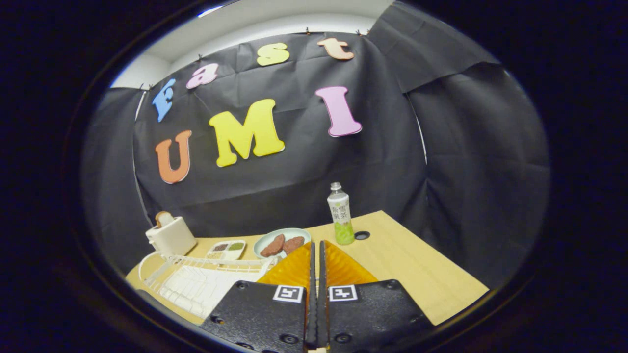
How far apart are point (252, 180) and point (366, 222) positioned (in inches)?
20.77

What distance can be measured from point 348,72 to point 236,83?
0.611 meters

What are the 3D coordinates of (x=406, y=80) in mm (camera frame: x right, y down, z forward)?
(501, -648, 603)

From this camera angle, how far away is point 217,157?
2.118 feet

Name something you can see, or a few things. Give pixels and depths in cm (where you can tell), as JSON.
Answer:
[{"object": "plate", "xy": [281, 241], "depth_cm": 49.7}, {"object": "toaster", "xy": [170, 235]}, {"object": "bottle", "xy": [341, 213], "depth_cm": 40.9}, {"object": "white dish rack", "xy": [196, 280]}, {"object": "wooden table", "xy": [417, 275], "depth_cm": 22.0}]

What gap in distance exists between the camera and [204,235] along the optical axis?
0.658 metres

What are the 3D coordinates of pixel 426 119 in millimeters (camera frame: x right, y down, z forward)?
(559, -359, 615)

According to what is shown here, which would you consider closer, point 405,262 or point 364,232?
point 405,262

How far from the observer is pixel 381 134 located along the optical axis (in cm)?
70.8

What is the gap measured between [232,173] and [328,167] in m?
0.454

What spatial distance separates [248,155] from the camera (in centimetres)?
67.3

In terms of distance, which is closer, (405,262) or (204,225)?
(405,262)

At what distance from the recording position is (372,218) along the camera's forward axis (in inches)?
22.16

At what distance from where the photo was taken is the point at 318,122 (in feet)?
2.240

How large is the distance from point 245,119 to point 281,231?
603mm

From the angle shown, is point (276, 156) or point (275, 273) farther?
point (276, 156)

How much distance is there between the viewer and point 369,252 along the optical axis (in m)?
0.364

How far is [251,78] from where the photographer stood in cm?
61.5
